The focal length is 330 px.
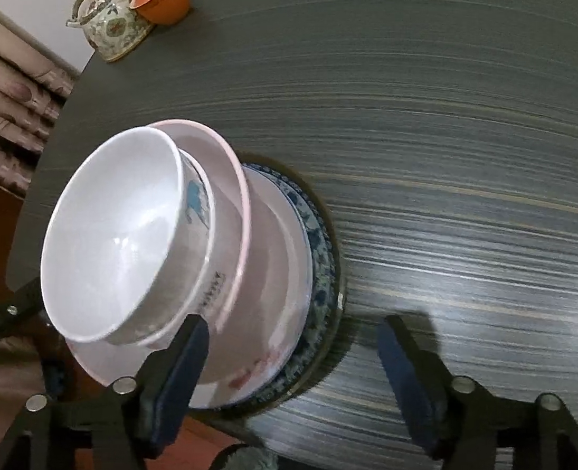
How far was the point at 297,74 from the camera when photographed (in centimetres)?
28.2

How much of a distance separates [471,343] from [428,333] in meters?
0.030

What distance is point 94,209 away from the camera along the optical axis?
0.173m

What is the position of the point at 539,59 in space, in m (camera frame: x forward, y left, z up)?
(0.200, -0.228, 0.160)

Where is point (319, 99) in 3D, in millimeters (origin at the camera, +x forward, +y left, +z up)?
(265, -26, 117)

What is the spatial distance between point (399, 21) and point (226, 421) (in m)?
0.389

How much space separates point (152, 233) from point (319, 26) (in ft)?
0.886

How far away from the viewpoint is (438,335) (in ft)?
0.612

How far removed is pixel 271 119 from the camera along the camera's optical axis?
277 mm

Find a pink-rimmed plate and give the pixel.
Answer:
[244, 208]

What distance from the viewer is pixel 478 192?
200 millimetres

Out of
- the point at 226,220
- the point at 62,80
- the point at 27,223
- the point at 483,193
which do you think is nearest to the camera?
the point at 226,220

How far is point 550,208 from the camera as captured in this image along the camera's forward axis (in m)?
0.176

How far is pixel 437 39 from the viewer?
24.1 centimetres

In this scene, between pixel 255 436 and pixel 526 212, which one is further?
pixel 255 436

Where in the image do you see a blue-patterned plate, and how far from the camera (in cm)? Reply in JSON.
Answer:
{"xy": [320, 248], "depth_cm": 20.7}

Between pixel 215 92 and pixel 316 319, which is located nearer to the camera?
pixel 316 319

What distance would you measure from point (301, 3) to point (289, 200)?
266 mm

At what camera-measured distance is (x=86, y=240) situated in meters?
0.173
